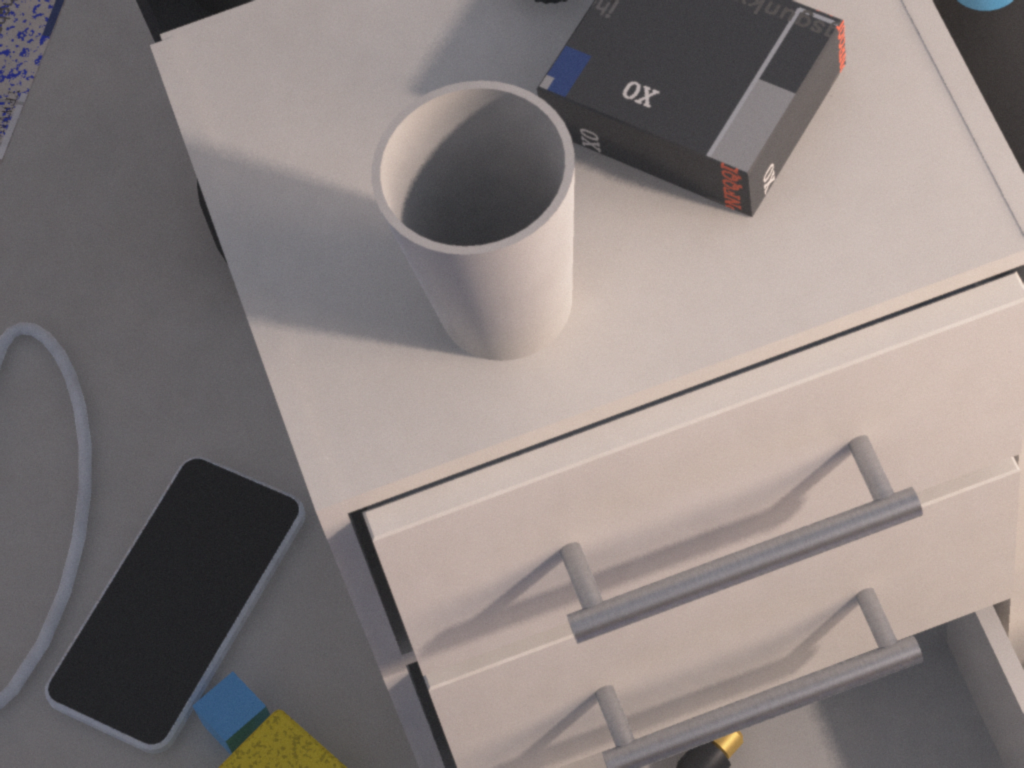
Q1. What's the depth to the box at column 697, row 88 (meters)? Leave out the unit.
A1. 1.047

Q2. From the camera, how far is the plug at column 712, row 753 (meters)? Leave out the unit.
A2. 1.358

Q3. Looking at this photo, is the surface at column 561, row 59 farther from the camera than the phone at column 175, row 604?
A3. nope

Q4. Looking at this photo, what's the depth of the surface at column 802, row 182 (meters)? Leave out the unit.
A4. 1.057

Q5. Camera distance of the surface at column 912, row 331 (meters)? Leave out the unit.
A5. 1.037

Q6. For the surface at column 529, row 56 and the block at column 231, row 712, whose distance to the camera is larger?
A6. block at column 231, row 712

